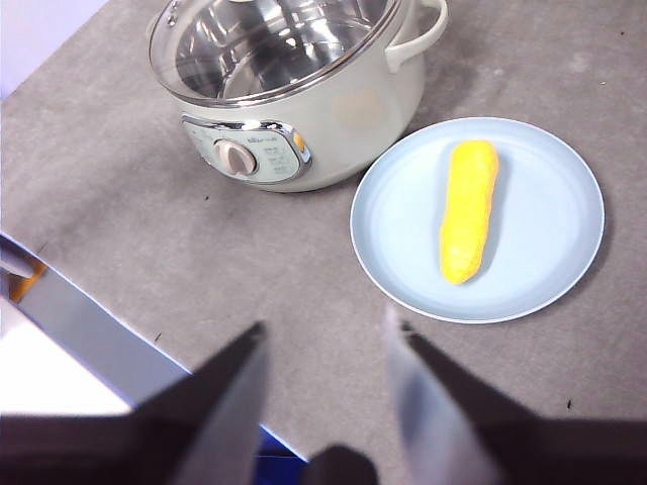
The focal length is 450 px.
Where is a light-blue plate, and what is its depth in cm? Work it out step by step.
Pixel: (547, 219)
Edge pixels: (351, 220), (603, 220)
Size in pixels = 603 - 351 = 252 px
Real size ≈ 19.8 cm
Distance = focal length * real size / size in pixels = 450 * 19.8 / 252 = 35.4 cm
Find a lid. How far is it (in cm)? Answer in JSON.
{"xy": [218, 53], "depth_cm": 47.1}
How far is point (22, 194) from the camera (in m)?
0.594
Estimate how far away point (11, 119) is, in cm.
69.4
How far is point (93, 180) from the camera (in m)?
0.569
